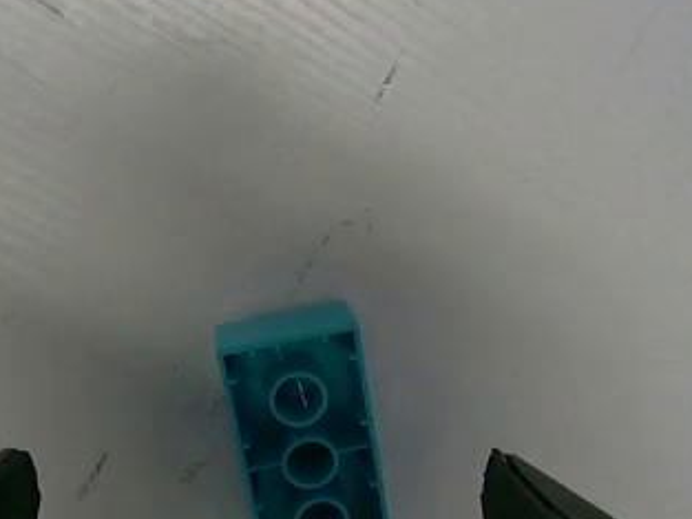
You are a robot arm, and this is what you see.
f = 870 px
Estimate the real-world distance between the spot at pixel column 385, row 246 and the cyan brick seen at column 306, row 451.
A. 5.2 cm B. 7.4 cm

A. 5.2 cm

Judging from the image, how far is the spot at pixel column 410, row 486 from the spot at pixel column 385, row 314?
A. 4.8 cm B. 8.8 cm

A. 4.8 cm

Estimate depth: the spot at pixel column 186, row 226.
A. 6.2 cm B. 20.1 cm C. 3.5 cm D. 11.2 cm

B. 20.1 cm

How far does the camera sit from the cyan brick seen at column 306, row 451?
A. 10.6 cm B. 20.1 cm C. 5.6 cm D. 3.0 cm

B. 20.1 cm

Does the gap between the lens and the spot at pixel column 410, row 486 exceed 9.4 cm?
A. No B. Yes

B. Yes

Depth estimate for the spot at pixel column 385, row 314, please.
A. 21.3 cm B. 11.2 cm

A. 21.3 cm

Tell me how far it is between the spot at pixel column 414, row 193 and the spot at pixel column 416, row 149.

1.0 cm

